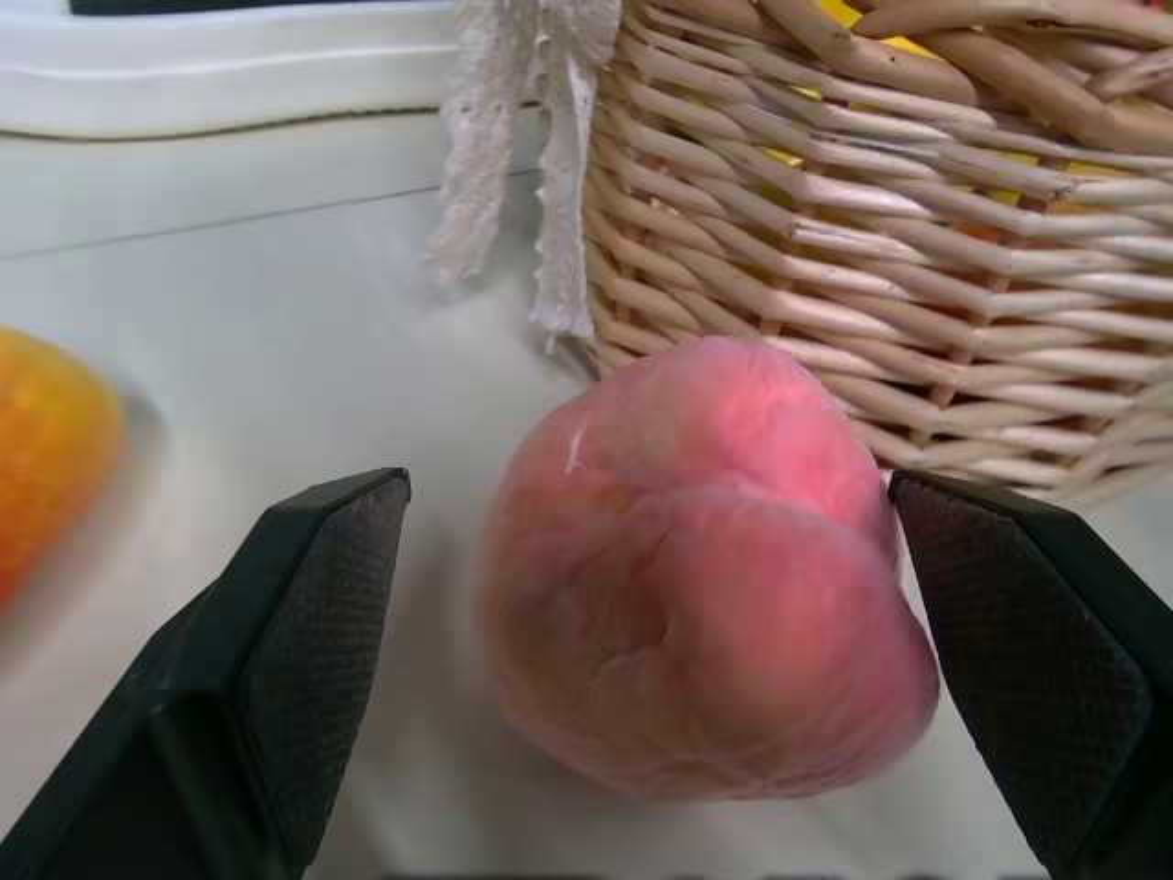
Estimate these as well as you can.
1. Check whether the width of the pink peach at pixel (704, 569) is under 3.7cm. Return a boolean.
false
